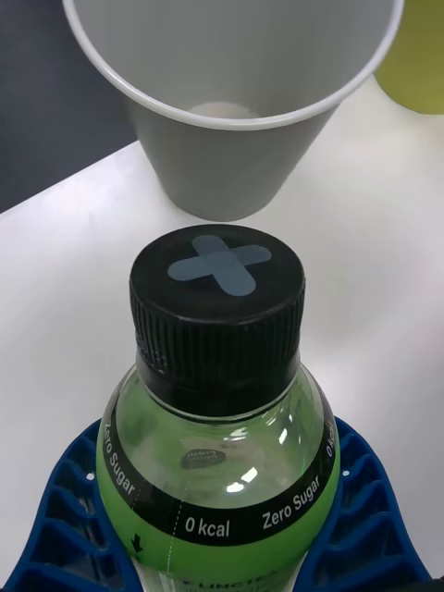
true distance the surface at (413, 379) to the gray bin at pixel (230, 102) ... 39cm.
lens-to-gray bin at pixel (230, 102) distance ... 44cm.
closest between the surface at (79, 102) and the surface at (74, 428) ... The surface at (74, 428).
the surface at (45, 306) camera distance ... 41cm.
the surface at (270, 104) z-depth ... 42cm.
